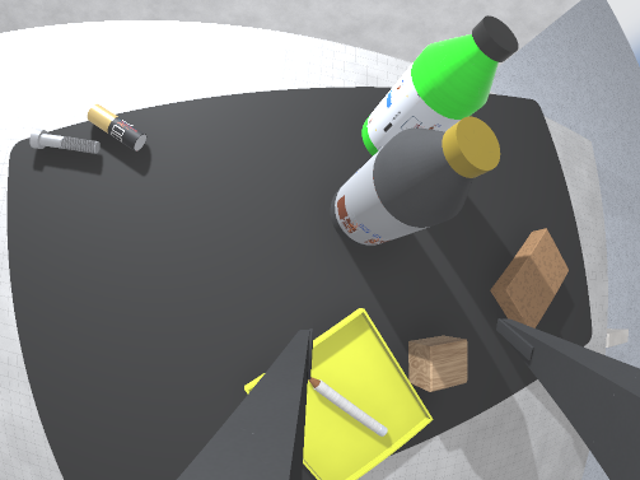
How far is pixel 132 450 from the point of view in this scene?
0.750 feet

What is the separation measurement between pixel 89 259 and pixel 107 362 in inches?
3.56

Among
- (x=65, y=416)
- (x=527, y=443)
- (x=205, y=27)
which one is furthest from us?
(x=527, y=443)

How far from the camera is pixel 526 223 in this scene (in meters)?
0.369

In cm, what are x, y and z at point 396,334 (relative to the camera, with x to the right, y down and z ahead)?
(7.2, 8.9, 30.5)

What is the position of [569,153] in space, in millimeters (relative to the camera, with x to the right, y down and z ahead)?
(395, -137, 423)

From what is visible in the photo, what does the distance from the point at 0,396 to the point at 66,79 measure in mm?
330

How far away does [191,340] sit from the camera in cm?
26.0

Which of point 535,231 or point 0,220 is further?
point 535,231

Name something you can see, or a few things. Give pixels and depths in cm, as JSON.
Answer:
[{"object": "bottle", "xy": [414, 182], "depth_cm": 18.3}, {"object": "bolt", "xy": [62, 143], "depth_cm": 23.9}, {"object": "pen", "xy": [347, 406], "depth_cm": 27.0}, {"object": "box", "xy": [531, 279], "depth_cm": 32.6}, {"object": "cube", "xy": [438, 362], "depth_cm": 26.7}, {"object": "battery", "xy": [117, 127], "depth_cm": 25.1}]

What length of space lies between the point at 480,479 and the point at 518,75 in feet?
7.082

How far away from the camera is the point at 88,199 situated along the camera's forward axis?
0.253 m

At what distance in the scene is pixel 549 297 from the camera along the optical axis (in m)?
0.331

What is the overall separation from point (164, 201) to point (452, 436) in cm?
37.2

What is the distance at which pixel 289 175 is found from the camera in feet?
0.991

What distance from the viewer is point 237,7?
60.1 centimetres

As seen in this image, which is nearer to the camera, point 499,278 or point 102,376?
point 102,376

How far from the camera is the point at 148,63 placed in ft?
0.929
